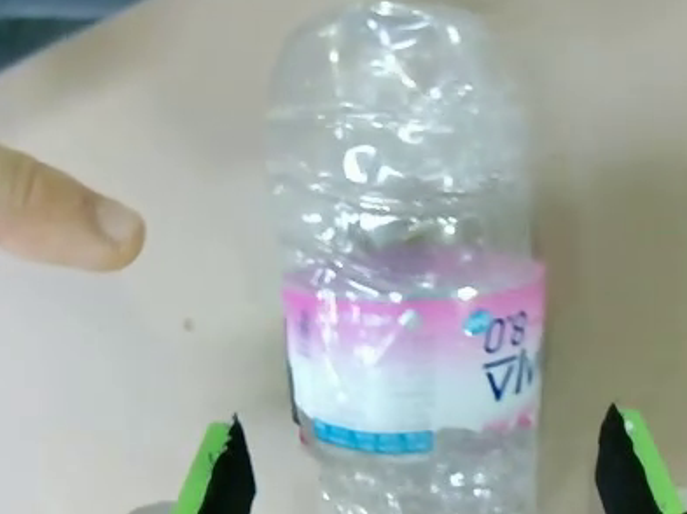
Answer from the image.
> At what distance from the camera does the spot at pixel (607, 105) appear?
It's 5.5 inches away.
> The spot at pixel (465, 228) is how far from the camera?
Looks like 4.3 inches.
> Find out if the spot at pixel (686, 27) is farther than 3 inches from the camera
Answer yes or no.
yes
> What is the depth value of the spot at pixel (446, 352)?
Depth: 4.3 inches.
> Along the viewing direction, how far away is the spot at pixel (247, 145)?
Roughly 6.6 inches from the viewpoint.
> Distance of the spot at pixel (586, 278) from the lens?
Estimated at 6.0 inches.
